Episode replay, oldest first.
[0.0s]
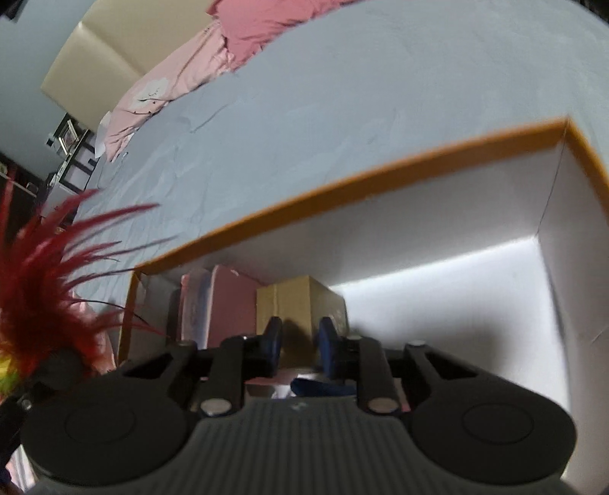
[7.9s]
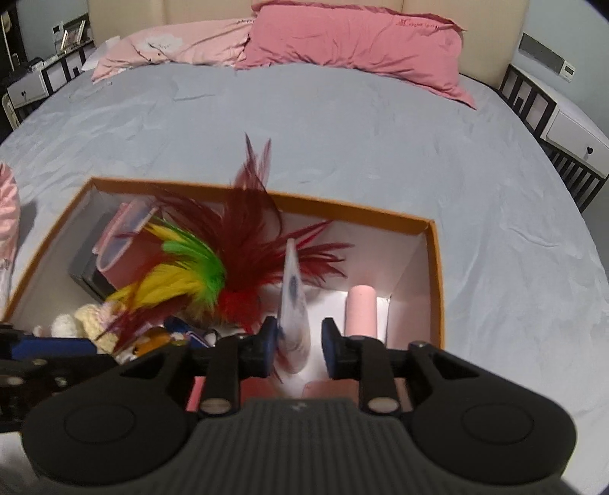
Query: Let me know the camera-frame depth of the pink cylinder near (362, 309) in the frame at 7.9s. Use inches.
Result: 9.5
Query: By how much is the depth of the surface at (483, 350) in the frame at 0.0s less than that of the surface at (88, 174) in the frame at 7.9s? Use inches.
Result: 8.7
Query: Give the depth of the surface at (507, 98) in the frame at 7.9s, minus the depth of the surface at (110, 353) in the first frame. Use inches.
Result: 17.0
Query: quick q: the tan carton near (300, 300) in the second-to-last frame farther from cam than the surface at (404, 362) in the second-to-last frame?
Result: yes
